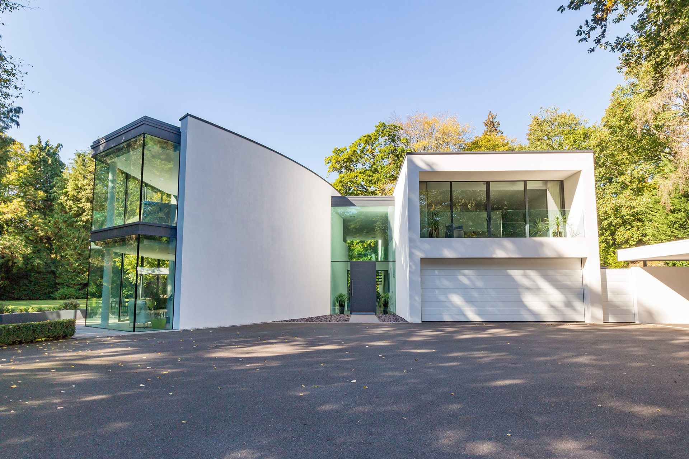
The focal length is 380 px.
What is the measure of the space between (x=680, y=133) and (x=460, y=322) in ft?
42.3

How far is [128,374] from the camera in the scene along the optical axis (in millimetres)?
5234

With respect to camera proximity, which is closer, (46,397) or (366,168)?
(46,397)

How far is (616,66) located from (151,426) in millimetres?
14217

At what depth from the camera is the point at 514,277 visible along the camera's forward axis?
39.2ft

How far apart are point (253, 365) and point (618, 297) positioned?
11621 mm

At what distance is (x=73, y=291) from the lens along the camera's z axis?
24609mm

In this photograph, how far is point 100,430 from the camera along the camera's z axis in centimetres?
321

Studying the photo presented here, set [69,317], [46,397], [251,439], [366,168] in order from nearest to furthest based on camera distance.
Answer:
1. [251,439]
2. [46,397]
3. [69,317]
4. [366,168]

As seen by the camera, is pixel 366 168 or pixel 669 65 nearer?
pixel 669 65

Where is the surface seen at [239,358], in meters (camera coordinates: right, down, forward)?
(-1.75, 2.15, 6.35)

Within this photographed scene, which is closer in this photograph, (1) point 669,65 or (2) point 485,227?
(1) point 669,65

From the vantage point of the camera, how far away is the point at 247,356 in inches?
258

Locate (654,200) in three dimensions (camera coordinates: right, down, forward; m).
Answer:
(14.84, -1.38, 18.27)

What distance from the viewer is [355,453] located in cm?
275

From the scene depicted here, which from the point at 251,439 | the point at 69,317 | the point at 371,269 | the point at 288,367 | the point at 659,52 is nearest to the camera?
the point at 251,439

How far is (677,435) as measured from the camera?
3039 mm

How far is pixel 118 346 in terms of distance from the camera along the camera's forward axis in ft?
25.5

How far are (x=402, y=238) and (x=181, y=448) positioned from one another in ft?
37.0

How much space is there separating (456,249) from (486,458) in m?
9.55

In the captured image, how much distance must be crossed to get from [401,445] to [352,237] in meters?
14.5

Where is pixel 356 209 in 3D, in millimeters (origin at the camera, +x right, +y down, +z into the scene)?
(549, -900, 16922)

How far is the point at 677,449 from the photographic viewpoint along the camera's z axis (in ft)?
9.09
